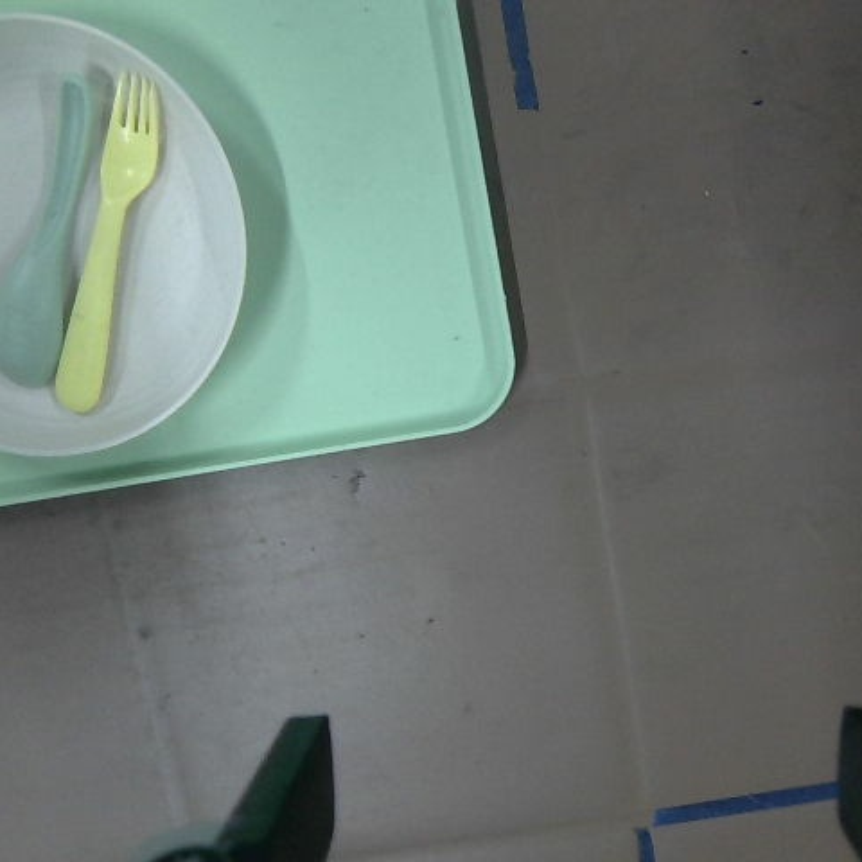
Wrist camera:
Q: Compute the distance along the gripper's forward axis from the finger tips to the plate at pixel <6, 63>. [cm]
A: 25.0 centimeters
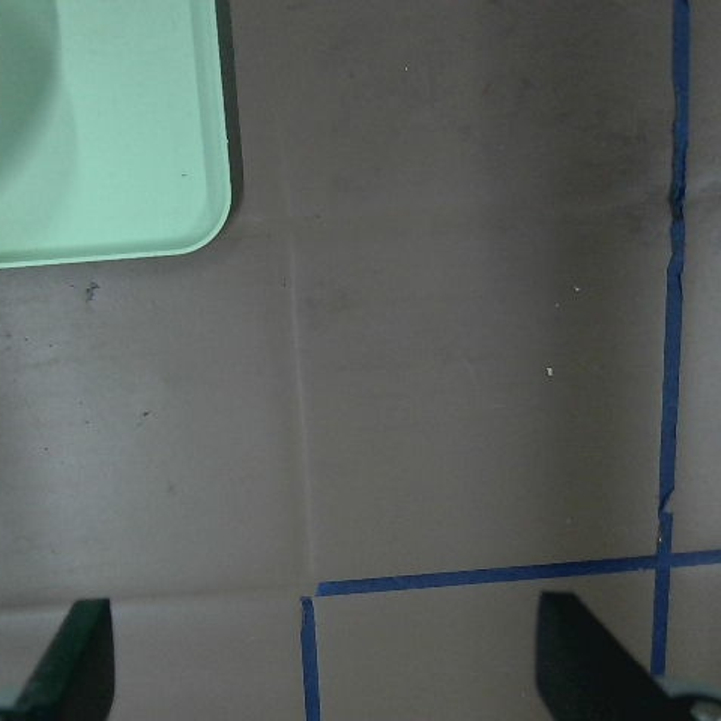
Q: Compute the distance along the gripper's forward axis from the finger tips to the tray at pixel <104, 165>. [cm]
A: 26.3 centimeters
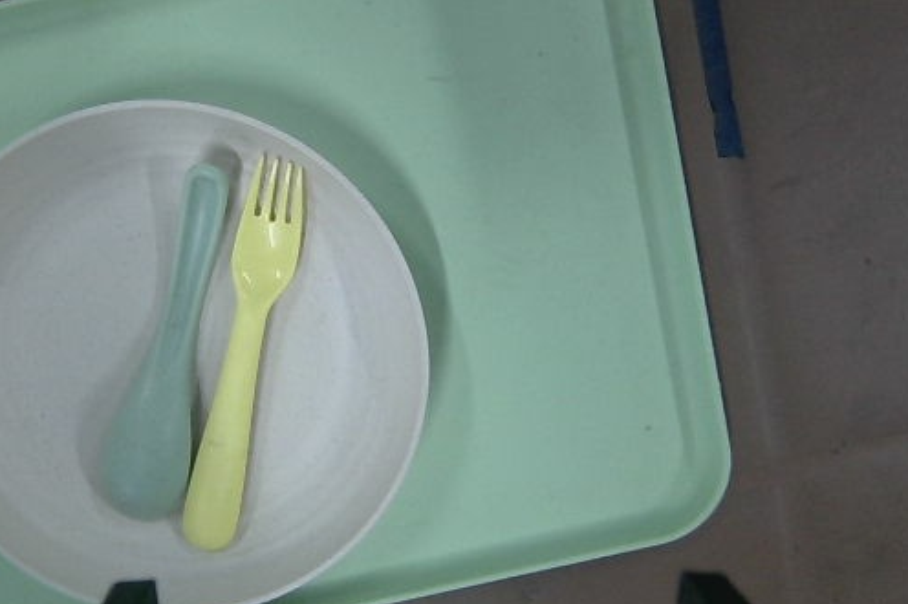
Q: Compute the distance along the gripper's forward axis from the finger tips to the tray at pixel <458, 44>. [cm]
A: 17.5 centimeters
